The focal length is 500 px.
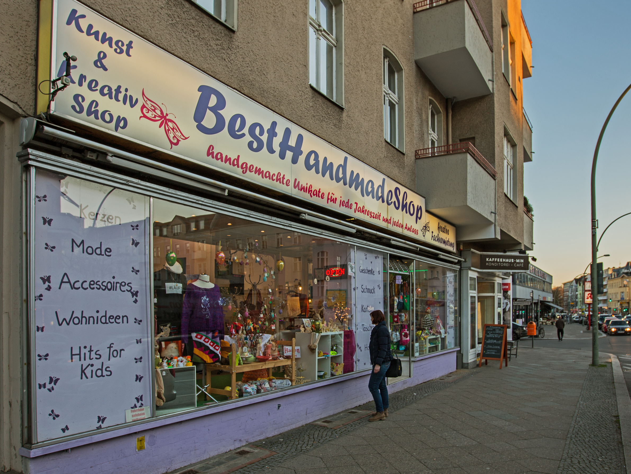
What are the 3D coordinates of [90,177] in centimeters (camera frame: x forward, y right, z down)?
(459, -204, -54)

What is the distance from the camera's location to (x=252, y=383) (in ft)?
21.7

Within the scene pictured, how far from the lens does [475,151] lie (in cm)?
1190

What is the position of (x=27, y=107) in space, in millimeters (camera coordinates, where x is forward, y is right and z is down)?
(4249, -2410, -1077)

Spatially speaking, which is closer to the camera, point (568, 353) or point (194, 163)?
point (194, 163)

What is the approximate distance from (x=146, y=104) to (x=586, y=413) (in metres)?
8.31

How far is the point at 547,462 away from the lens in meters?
5.65

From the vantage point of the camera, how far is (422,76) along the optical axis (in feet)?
40.8

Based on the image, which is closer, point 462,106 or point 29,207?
point 29,207

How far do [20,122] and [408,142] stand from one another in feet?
28.2

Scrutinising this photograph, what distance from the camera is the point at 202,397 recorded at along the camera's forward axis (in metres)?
5.78

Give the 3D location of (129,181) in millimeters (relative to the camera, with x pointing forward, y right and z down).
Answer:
(4934, -1819, -542)

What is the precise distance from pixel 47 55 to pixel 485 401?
8.67 meters

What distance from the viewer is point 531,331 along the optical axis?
27960 mm

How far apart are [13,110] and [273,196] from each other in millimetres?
3495

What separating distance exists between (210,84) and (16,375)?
355 centimetres

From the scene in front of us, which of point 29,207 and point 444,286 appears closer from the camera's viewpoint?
point 29,207

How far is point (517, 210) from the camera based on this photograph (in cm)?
1720

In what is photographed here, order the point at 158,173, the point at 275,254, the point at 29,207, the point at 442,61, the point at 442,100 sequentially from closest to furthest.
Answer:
the point at 29,207, the point at 158,173, the point at 275,254, the point at 442,61, the point at 442,100

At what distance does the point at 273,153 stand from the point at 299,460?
12.7 ft

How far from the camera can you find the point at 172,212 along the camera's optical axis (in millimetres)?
5563

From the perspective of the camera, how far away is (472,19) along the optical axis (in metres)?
11.9

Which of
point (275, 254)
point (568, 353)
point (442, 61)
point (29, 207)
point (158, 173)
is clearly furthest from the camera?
point (568, 353)
